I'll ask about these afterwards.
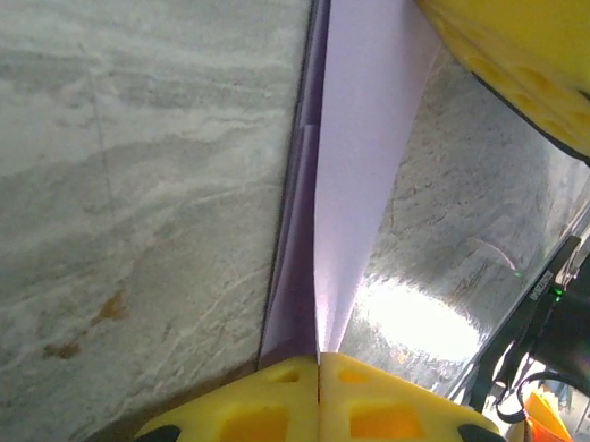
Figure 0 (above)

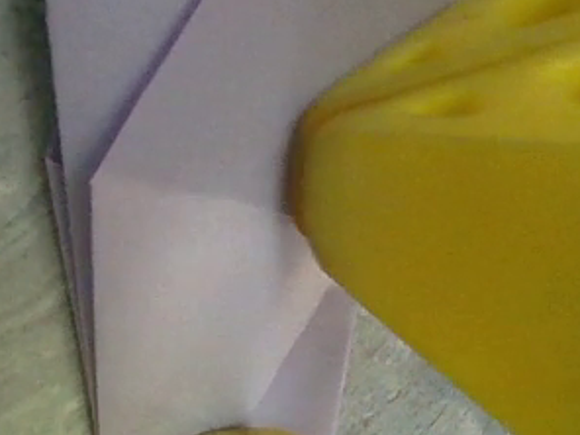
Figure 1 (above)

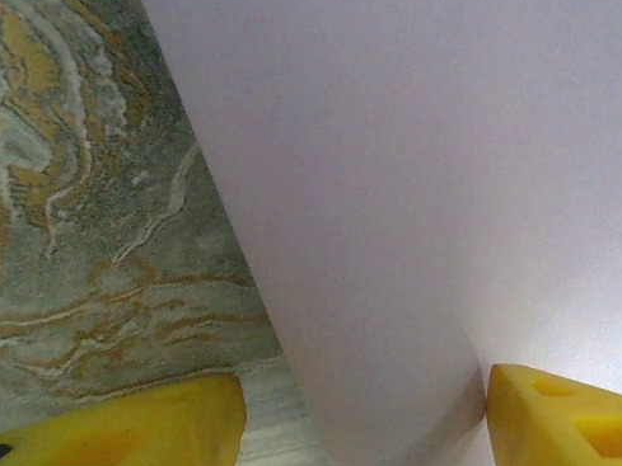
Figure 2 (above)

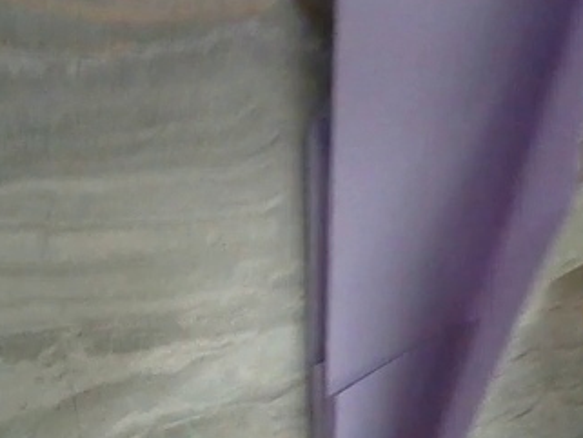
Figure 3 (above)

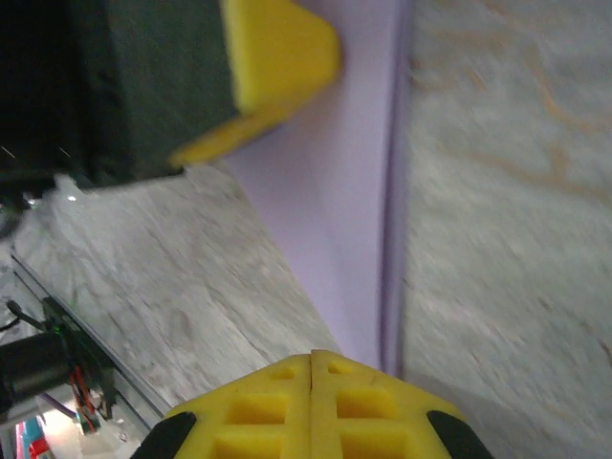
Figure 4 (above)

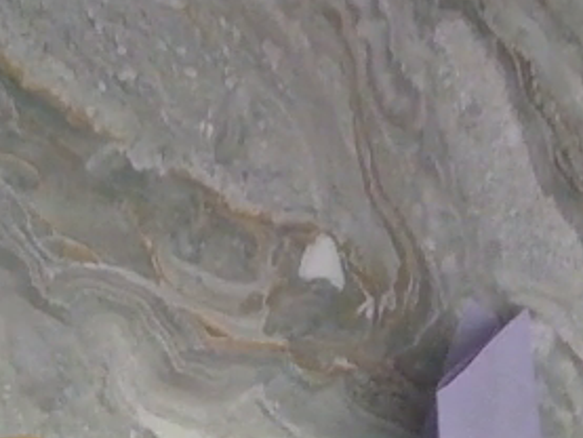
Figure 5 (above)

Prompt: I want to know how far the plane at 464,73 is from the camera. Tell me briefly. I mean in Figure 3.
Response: The plane at 464,73 sits about 13.2 cm away.

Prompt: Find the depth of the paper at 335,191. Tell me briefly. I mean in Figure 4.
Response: Its depth is about 13.7 cm.

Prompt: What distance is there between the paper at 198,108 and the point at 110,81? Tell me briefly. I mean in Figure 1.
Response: approx 1.0 cm

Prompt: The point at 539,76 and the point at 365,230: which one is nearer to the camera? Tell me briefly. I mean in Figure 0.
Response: The point at 539,76 is in front.

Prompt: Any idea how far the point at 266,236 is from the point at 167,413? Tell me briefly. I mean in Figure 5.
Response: Roughly 6.6 cm.

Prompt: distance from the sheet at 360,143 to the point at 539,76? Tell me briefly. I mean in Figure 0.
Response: The distance is about 3.4 cm.

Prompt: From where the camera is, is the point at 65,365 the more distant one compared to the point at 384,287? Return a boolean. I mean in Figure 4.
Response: True

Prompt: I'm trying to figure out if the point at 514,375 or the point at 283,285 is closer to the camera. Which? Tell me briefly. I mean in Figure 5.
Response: Looks like the point at 283,285.

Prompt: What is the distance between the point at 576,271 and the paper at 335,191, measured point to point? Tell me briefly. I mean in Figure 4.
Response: The distance is about 7.7 cm.

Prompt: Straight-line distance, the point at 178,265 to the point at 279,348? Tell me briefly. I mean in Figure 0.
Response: Approximately 3.8 cm.

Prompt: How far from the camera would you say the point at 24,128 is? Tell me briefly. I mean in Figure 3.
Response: It's about 9.2 cm away.

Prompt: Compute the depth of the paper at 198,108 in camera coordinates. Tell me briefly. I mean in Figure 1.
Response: Roughly 6.9 cm.

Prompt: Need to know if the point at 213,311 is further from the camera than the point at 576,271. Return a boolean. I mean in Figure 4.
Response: True

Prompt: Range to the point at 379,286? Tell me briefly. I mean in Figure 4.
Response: The depth is 13.2 cm.

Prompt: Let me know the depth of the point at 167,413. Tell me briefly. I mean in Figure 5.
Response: It's about 25.7 cm away.

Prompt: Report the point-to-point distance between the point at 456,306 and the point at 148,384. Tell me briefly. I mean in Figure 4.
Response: Estimated: 27.7 cm.

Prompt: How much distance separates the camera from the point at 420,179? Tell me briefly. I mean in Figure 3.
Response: Depth: 13.2 cm.

